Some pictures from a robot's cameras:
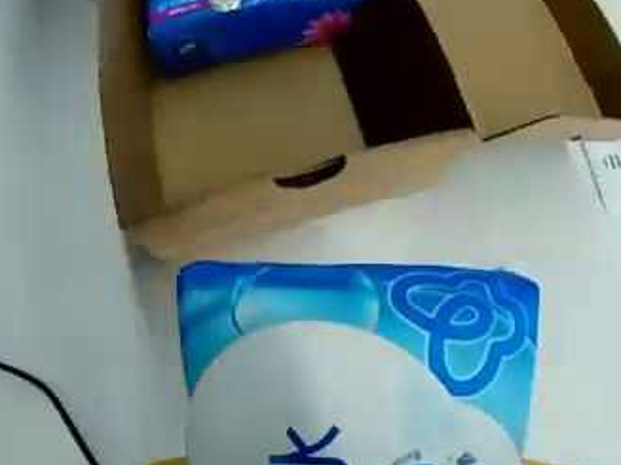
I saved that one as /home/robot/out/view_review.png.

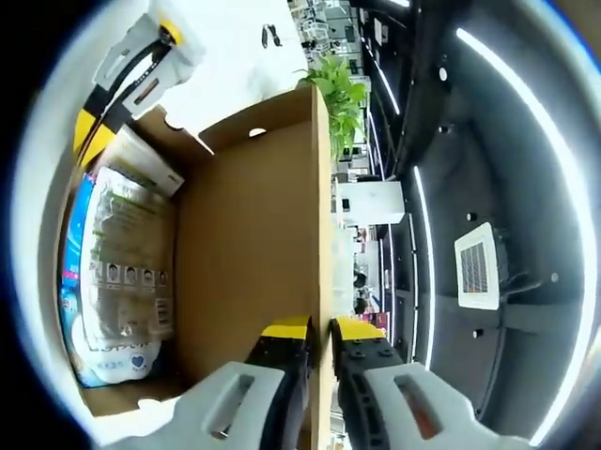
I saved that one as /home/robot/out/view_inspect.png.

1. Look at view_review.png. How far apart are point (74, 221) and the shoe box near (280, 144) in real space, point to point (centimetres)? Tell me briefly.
~14.3 cm
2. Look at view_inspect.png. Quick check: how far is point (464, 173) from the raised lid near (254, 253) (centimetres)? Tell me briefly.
Best guess: 338.6 cm.
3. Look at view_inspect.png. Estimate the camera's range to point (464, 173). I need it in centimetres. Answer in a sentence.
Point (464, 173) sits about 236.5 cm away.
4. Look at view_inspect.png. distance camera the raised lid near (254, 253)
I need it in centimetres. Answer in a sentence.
I'd estimate 16.3 cm.
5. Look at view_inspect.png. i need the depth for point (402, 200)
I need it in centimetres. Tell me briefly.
Estimated at 538.9 cm.
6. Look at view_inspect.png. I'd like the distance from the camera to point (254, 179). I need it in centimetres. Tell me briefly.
18.2 cm or so.
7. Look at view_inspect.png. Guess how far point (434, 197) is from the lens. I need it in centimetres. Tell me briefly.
Roughly 341.0 cm.
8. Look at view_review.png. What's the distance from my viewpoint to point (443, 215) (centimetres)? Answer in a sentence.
I'd estimate 25.0 cm.
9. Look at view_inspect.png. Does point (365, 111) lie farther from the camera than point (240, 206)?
Yes.
